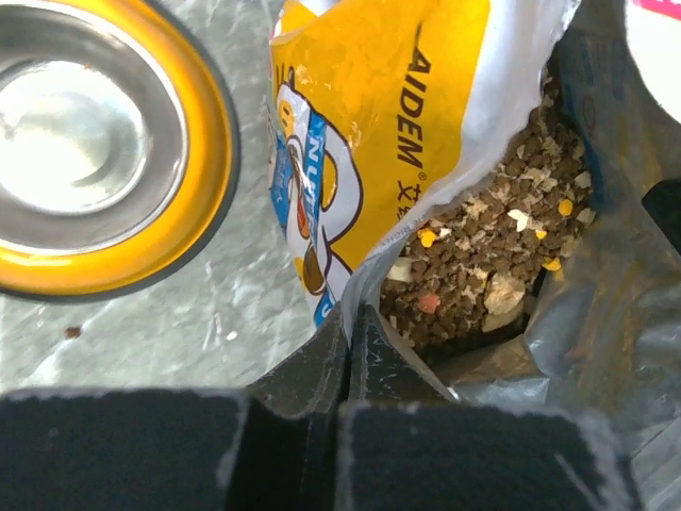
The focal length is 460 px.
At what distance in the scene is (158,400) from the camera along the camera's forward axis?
0.115 ft

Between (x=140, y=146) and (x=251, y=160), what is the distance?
0.078m

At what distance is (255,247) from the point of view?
369 mm

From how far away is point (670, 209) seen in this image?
146 mm

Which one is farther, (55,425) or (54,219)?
(54,219)

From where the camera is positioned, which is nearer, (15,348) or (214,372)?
(15,348)

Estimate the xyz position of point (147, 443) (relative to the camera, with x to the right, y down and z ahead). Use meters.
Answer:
(-0.013, 0.013, 0.033)

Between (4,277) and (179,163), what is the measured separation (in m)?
0.122

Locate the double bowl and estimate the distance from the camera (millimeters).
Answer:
(205, 181), 324 millimeters

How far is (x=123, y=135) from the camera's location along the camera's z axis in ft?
1.034

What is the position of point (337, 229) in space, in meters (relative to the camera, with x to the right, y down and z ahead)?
(0.000, -0.008, 0.144)

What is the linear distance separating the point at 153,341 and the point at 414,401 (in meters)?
0.313

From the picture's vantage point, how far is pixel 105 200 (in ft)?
1.029

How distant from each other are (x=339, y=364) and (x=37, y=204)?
0.283 metres

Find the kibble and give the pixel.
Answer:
[481, 267]

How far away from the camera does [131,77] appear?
0.300m

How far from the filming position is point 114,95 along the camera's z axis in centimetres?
30.9

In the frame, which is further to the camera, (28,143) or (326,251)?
(28,143)

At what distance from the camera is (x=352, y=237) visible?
13.8 centimetres
